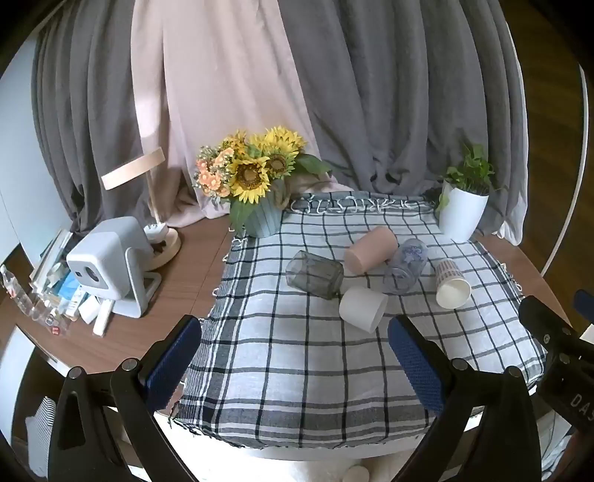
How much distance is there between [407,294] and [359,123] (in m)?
0.43

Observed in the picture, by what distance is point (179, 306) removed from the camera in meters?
0.42

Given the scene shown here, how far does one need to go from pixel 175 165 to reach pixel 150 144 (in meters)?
0.12

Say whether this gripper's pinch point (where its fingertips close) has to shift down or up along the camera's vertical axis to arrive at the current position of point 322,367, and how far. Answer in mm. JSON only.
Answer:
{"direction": "down", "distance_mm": 138}

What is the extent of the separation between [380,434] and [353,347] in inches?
5.87

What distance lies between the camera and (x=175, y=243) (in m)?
0.57

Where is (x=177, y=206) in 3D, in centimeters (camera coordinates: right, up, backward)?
(-40.5, 15.8, -70.8)

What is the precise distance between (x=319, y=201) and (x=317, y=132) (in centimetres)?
21.3

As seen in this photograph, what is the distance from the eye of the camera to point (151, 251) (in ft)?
1.43

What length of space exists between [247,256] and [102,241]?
0.33m

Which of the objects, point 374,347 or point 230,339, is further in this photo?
point 230,339

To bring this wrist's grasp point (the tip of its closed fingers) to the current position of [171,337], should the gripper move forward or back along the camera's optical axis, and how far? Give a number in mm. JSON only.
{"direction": "back", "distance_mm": 51}

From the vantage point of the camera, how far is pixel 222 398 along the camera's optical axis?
0.27 metres

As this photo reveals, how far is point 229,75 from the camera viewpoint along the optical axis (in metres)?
0.44

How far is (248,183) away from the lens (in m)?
0.43

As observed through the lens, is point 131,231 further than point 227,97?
No

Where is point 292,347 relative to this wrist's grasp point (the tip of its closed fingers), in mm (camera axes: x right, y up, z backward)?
(-3, -118, -209)

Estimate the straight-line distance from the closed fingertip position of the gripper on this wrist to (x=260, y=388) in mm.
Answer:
231

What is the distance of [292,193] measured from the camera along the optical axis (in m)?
0.68

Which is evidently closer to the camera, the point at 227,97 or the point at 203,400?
the point at 203,400

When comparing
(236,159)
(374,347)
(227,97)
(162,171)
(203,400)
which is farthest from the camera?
(162,171)

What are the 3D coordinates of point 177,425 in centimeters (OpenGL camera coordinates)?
(-17.3, -25.7, -22.9)

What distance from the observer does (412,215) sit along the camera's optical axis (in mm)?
634

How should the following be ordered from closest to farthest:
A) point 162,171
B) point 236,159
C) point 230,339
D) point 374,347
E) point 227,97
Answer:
point 374,347
point 230,339
point 236,159
point 227,97
point 162,171

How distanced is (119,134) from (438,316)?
3.275 feet

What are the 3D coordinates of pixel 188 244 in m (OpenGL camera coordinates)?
(-0.307, 0.021, -0.610)

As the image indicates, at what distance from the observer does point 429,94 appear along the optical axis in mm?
451
